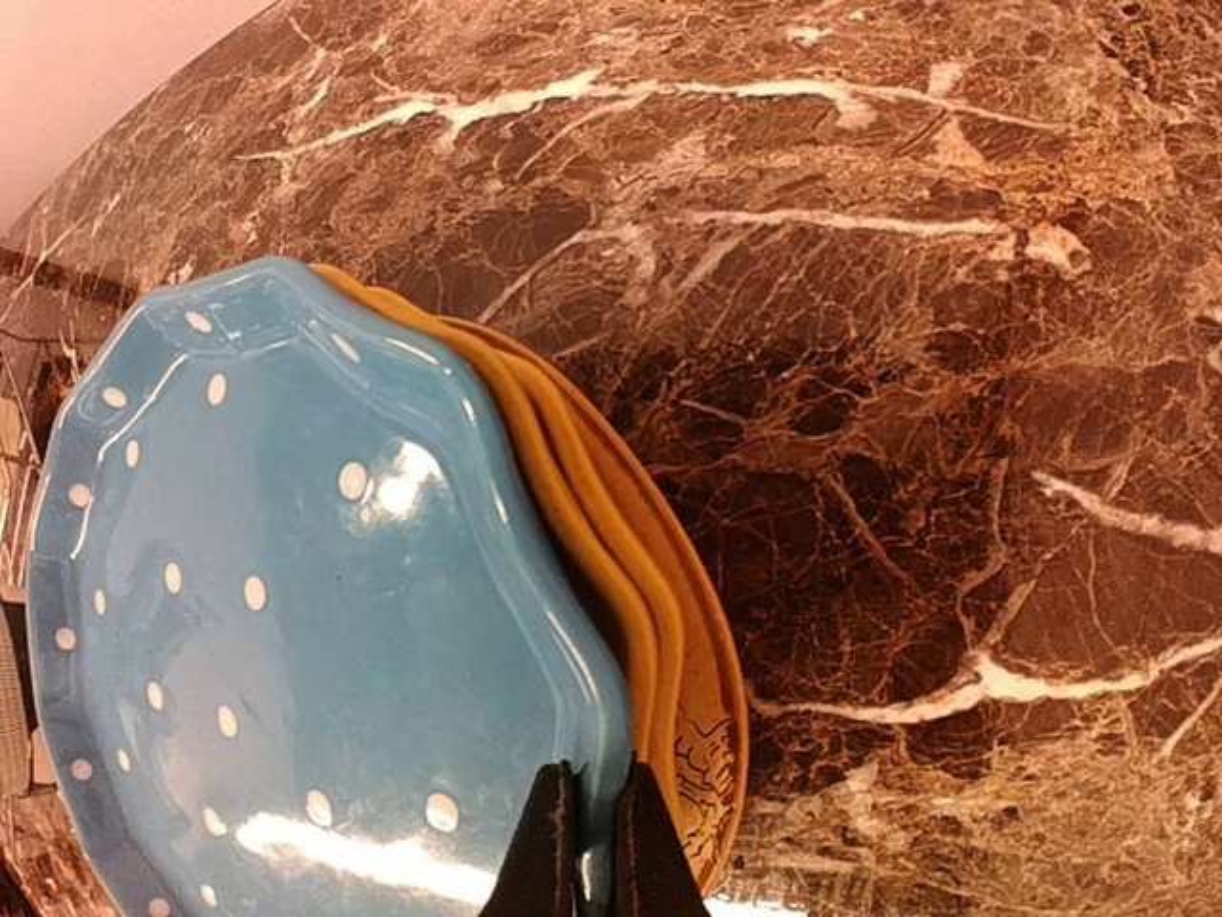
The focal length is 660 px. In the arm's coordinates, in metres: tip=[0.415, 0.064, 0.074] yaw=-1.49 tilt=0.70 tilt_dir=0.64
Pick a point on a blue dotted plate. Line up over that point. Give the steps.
Blue dotted plate: pixel (319, 650)
Spot straight below the gripper: (702, 703)
Offset right in the picture ≈ -0.058 m
Offset up in the picture ≈ 0.019 m
Picture right, in the arm's axes = (cos(yaw), sin(yaw)) = (cos(-1.49), sin(-1.49)) = (0.081, -0.997)
Picture up, in the arm's axes = (-sin(yaw), cos(yaw)) = (0.997, 0.081)
Move = offset right × picture right + offset up × picture up = -0.058 × (0.081, -0.997) + 0.019 × (0.997, 0.081) = (0.014, 0.059) m
Target = tip + move = (0.415, 0.064) + (0.014, 0.059) = (0.429, 0.123) m
Distance to move = √(0.014² + 0.059²) = 0.061 m
Lined up already (within 0.02 m)? 0.061 ≥ 0.02, so no
